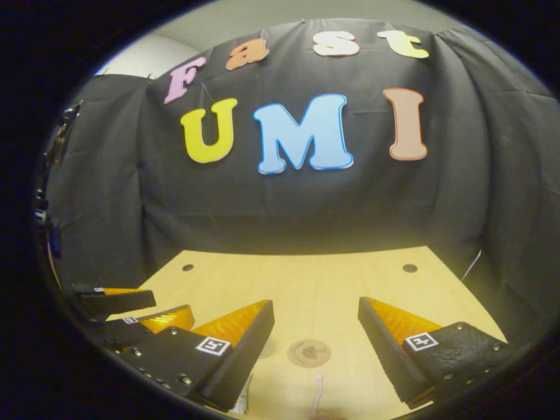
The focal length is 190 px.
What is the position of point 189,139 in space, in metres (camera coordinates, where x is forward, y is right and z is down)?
(0.741, -0.414, -0.363)

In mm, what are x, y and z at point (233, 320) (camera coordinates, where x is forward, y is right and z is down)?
(104, -34, 80)

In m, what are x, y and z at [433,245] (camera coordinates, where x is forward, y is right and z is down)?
(0.560, 0.591, 0.145)

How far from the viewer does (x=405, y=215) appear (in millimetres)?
581

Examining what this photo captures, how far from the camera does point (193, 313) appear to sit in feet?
1.409

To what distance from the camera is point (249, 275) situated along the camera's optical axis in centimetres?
62.6

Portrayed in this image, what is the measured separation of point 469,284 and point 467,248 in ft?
0.571

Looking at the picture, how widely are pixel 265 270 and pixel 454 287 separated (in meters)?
0.612

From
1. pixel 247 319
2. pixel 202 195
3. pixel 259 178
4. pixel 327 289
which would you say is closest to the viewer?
pixel 247 319

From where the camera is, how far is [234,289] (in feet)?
1.792

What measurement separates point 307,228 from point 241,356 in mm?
640

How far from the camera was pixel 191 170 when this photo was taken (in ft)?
2.528

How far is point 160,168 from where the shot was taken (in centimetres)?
77.5

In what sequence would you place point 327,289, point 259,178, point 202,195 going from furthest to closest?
1. point 202,195
2. point 259,178
3. point 327,289

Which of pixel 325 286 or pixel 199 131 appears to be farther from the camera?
pixel 199 131

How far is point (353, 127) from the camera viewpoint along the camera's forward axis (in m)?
0.535

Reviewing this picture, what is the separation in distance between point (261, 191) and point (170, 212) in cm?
49.8

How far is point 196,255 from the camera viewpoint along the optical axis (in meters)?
0.871

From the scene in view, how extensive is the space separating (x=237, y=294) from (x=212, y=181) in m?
0.502

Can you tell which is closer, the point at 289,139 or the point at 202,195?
the point at 289,139

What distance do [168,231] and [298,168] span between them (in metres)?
0.756

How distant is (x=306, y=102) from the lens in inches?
21.96

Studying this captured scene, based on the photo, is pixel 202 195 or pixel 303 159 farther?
pixel 202 195
